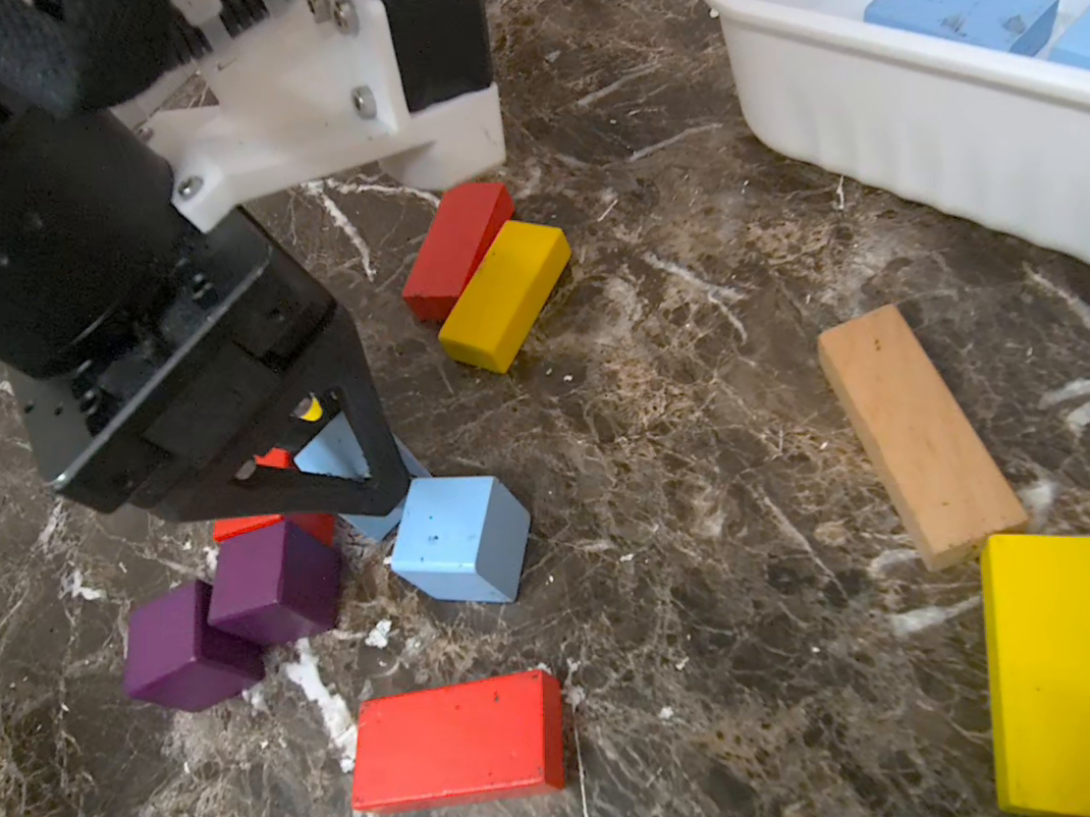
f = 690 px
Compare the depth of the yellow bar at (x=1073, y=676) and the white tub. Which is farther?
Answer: white tub
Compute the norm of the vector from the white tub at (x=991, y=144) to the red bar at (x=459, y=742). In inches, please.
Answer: 8.6
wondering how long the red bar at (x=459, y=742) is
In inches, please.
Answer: 2.5
